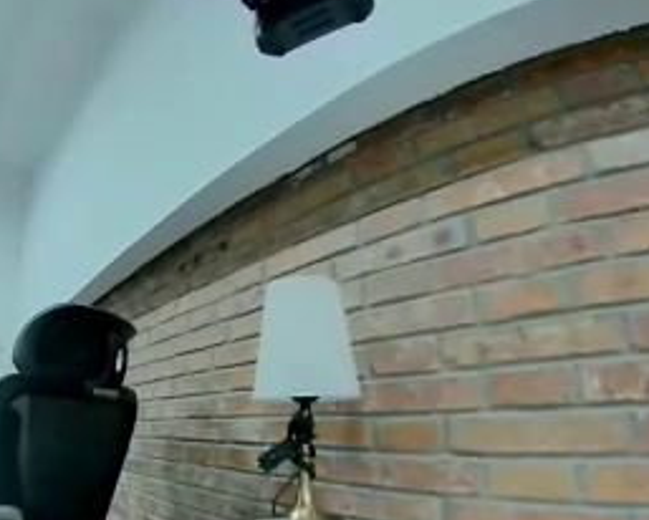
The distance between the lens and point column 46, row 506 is 483 mm.
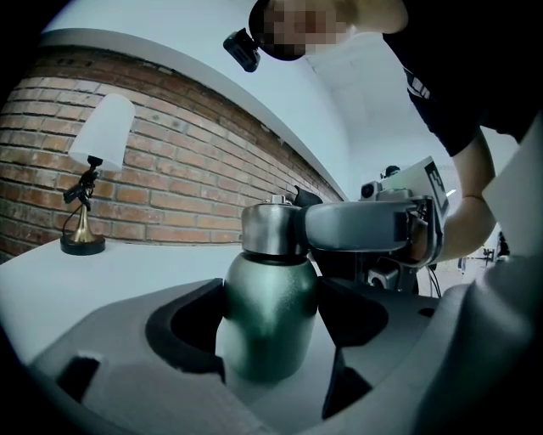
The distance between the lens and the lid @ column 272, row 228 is 80 mm.
